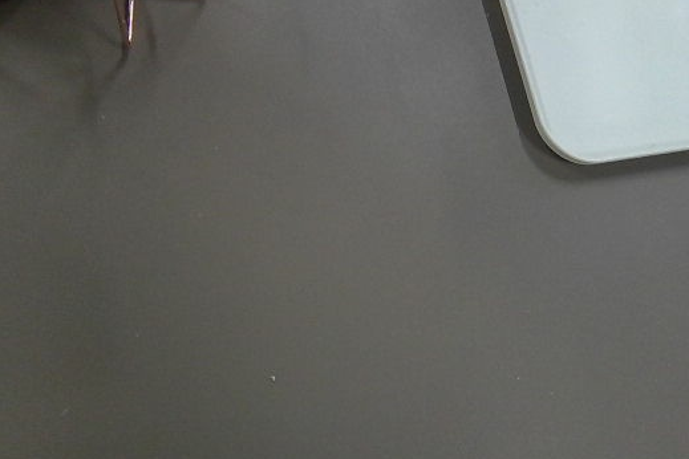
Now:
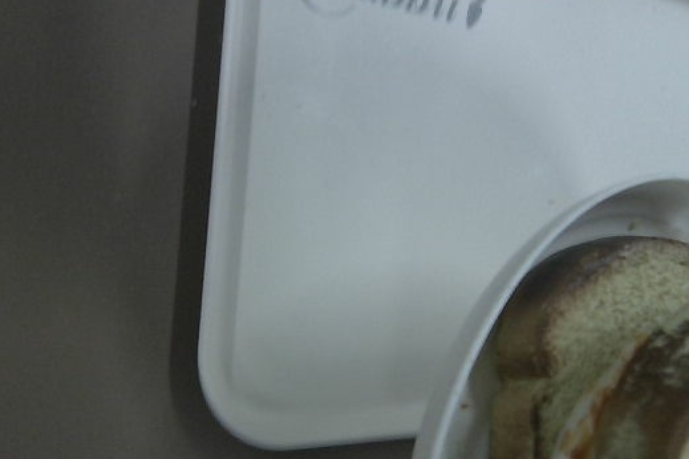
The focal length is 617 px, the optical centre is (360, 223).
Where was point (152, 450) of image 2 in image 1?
[531, 186]
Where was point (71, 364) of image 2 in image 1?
[480, 147]
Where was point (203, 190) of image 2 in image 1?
[509, 55]
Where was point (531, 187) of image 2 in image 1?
[680, 21]
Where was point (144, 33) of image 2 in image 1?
out of view
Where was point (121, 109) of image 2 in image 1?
[460, 25]
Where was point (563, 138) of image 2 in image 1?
out of view
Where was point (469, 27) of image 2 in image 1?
out of view
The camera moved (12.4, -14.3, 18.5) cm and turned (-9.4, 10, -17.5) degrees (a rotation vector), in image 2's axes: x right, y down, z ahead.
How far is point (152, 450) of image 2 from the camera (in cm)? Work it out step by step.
Same point in image 1: (531, 186)
Lens distortion: small
Corrected for the turn = (531, 186) rotated by (9.4, -10, 17.5) degrees = (441, 124)
Shift in y = 124 - 450 = -326 px
Pixels from centre = 124 - 223 = -99 px
Depth = (focal length × move down - pixels from centre × move ahead) / shift = (617 × (-14.3) - (-99) × 18.5) / (-326) = (-8823.1 - (-1831.5)) / (-326) = -6991.6 / (-326) = 21.4 cm
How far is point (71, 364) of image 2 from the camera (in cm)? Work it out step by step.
Same point in image 1: (480, 147)
Lens distortion: small
Corrected for the turn = (480, 147) rotated by (9.4, -10, 17.5) degrees = (407, 70)
Shift in x = 407 - 71 = 336 px
Pixels from centre = 407 - 360 = 47 px
Depth = (focal length × move right - pixels from centre × move ahead) / shift = (617 × 12.4 - 47 × 18.5) / 336 = (7650.8 - 869.5) / 336 = 6781.3 / 336 = 20.2 cm
